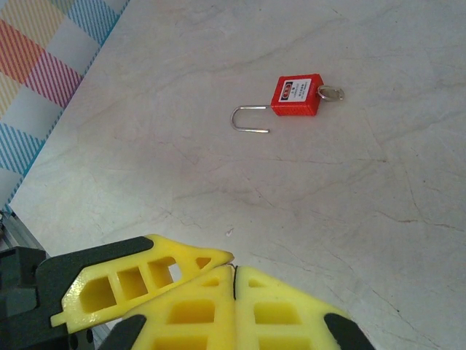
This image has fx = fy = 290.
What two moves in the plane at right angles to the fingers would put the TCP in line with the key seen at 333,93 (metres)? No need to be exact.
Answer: right: 0.10 metres, then up: 0.02 metres
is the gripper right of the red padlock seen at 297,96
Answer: no
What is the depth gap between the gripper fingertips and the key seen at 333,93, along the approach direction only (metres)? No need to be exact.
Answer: 0.22 metres
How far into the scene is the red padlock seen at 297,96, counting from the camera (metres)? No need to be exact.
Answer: 0.29 metres
